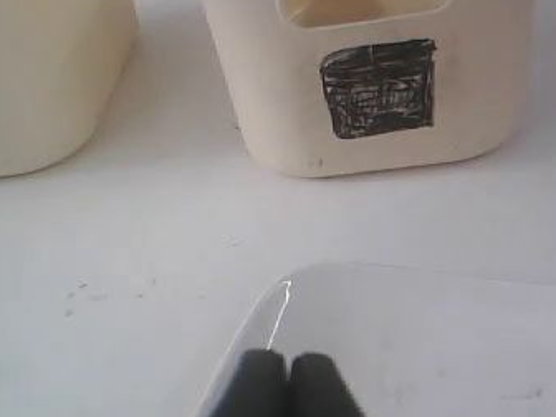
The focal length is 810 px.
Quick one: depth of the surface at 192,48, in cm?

approximately 65.1 cm

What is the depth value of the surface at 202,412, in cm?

approximately 34.5 cm

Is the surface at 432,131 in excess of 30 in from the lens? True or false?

false

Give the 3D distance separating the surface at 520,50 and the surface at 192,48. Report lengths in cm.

approximately 30.8 cm

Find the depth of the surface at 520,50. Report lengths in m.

approximately 0.415 m

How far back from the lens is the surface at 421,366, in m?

approximately 0.347 m

